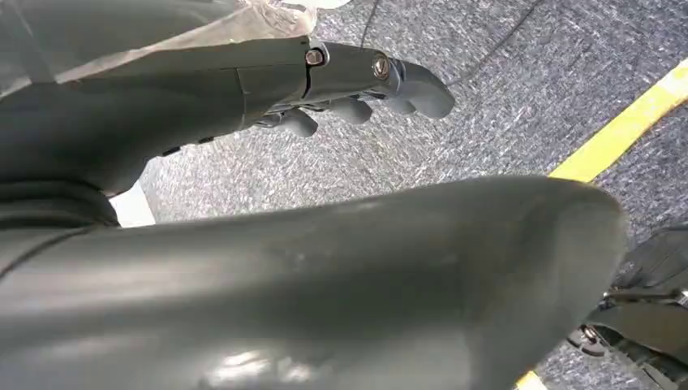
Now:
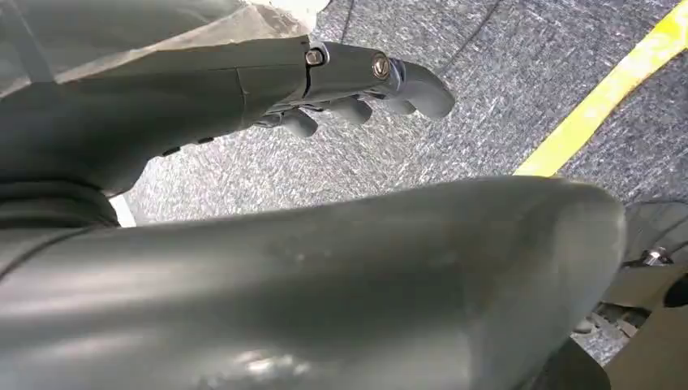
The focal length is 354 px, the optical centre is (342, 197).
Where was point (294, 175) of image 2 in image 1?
[308, 169]
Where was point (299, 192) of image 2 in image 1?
[312, 186]
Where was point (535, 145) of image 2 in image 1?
[560, 160]
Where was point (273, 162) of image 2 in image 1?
[288, 155]
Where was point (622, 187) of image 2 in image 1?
[650, 210]
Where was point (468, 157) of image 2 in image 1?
[489, 166]
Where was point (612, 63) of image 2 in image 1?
[651, 80]
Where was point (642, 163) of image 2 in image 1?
[674, 187]
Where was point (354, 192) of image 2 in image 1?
[368, 192]
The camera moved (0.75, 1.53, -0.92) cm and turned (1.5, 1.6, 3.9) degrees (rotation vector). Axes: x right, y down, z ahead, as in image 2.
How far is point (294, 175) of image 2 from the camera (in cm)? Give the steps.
In image 1: (308, 169)
Lens distortion: small
Without the rotation = (308, 169) rotated by (-1.5, -1.6, -3.9) degrees = (297, 181)
Parallax in y = 181 - 175 = 6 px, too small to triangulate
Depth by eye: about 81.6 cm
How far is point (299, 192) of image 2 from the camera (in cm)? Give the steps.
In image 1: (312, 186)
Lens distortion: small
Without the rotation = (312, 186) rotated by (-1.5, -1.6, -3.9) degrees = (302, 198)
Parallax in y = 198 - 192 = 6 px, too small to triangulate
Depth by eye: about 81.2 cm
